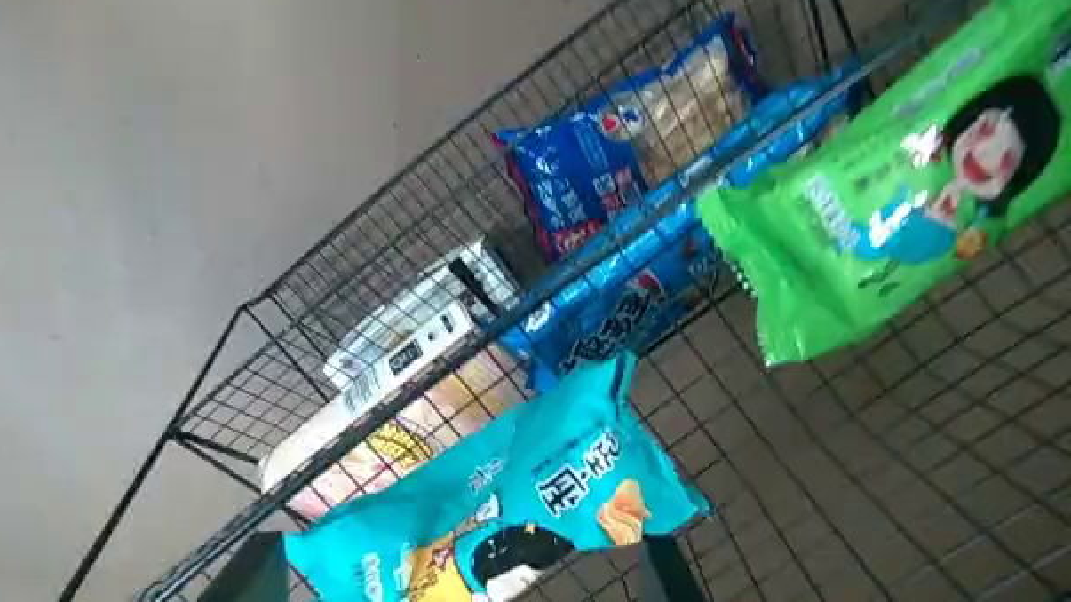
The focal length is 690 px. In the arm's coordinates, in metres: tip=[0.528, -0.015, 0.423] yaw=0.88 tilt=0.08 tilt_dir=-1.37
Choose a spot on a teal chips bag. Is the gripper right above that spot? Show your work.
Teal chips bag: at (505, 526)
Spot straight below the gripper: (483, 470)
Error right in the picture ≈ 0.007 m
Error up in the picture ≈ -0.006 m
Picture right, in the arm's axes = (cos(yaw), sin(yaw)) = (cos(0.88), sin(0.88)) = (0.637, 0.771)
Picture up, in the arm's axes = (-sin(yaw), cos(yaw)) = (-0.771, 0.637)
Move = error right · picture right + error up · picture up = 0.007 · (0.637, 0.771) + (-0.006) · (-0.771, 0.637) = (0.009, 0.002) m
Goal = tip + move = (0.528, -0.015) + (0.009, 0.002) = (0.537, -0.013) m
Length of the move = √(0.009² + 0.002²) = 0.009 m
Lined up (within 0.02 m)? 0.009 < 0.02, so yes
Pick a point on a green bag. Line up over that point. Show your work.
Green bag: at (904, 199)
Spot straight below the gripper: (483, 470)
Error right in the picture ≈ 0.102 m
Error up in the picture ≈ 0.077 m
Picture right, in the arm's axes = (cos(yaw), sin(yaw)) = (cos(0.88), sin(0.88)) = (0.637, 0.771)
Picture up, in the arm's axes = (-sin(yaw), cos(yaw)) = (-0.771, 0.637)
Move = error right · picture right + error up · picture up = 0.102 · (0.637, 0.771) + 0.077 · (-0.771, 0.637) = (0.006, 0.128) m
Goal = tip + move = (0.528, -0.015) + (0.006, 0.128) = (0.534, 0.113) m
Length of the move = √(0.006² + 0.128²) = 0.128 m
Lined up before the move (within 0.02 m)? 0.128 ≥ 0.02, so no
